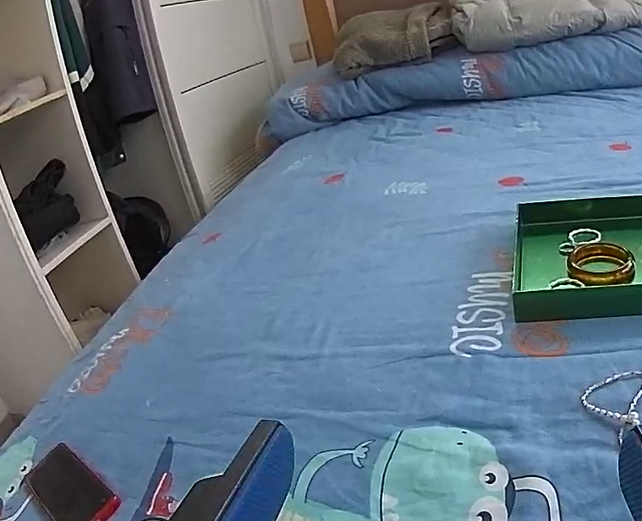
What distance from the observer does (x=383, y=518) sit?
1.122ft

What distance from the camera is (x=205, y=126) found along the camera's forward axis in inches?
67.07

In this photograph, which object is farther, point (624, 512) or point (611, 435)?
point (611, 435)

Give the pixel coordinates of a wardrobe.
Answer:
(23, 92)

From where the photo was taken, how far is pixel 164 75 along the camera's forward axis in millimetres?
1515

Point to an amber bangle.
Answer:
(600, 262)

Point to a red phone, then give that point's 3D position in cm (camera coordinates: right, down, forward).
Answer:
(72, 493), at (-27.9, 23.3, 47.0)

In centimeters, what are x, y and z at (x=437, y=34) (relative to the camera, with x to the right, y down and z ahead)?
(31.0, -66.6, 139.8)

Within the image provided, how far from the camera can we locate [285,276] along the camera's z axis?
0.728 meters

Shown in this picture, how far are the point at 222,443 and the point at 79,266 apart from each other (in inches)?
49.33

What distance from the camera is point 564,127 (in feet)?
3.296

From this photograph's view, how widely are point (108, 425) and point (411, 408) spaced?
366mm

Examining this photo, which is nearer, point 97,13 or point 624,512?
point 624,512

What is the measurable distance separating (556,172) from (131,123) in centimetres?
131.1

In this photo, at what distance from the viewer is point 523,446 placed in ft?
1.144

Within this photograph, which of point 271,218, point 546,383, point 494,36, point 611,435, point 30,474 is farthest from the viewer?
point 494,36

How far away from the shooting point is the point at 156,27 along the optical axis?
1456mm

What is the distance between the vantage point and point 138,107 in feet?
4.741

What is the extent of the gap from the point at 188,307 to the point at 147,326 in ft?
0.226

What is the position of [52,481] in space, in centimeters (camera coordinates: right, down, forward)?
(-31.7, 23.2, 49.3)
